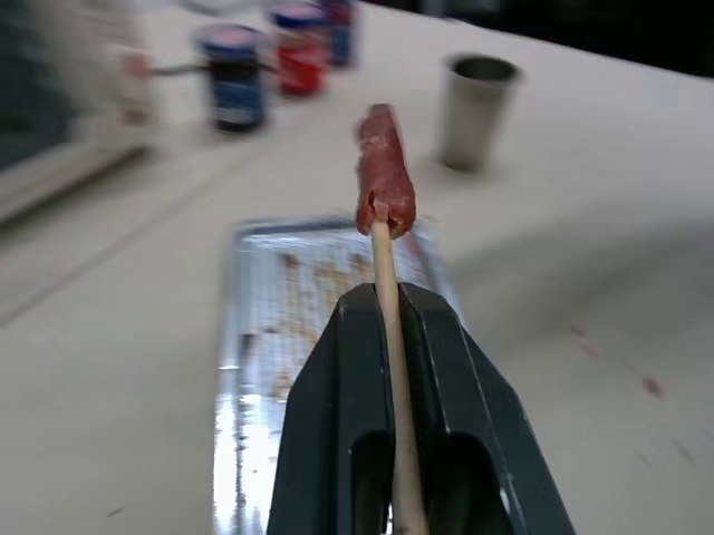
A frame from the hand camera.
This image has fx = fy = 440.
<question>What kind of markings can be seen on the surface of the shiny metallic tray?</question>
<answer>Brownish stains or residue</answer>
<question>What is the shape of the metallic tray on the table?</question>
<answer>Rectangular</answer>
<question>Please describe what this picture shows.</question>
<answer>A dark gripper holds a wooden stick with a reddish piece of food on its end above a pale table, with a stained metallic tray, a metal cup and several jars blurred in the background.</answer>
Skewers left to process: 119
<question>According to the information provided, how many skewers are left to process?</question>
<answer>119 skewers</answer>
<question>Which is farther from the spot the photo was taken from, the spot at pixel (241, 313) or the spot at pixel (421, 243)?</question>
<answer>the spot at pixel (421, 243)</answer>
